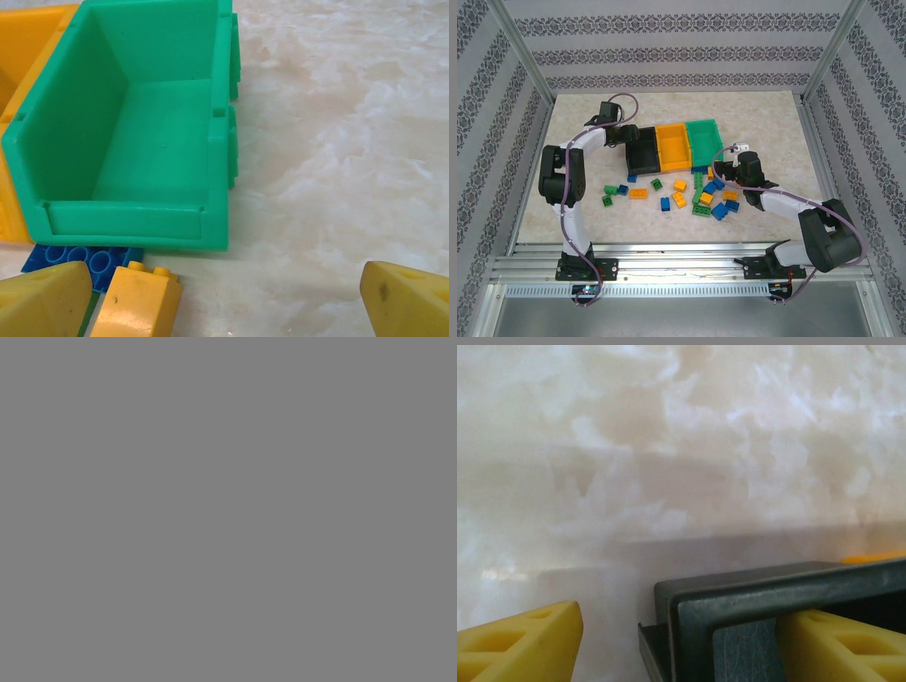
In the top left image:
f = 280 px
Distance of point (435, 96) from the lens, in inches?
9.0 in

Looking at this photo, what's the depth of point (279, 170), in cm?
21.0 cm

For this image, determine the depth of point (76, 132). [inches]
7.6 in

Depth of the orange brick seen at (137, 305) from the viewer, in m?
0.143 m

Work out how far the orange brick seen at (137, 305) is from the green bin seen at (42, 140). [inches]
4.3 in

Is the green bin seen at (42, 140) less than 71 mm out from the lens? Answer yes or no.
no

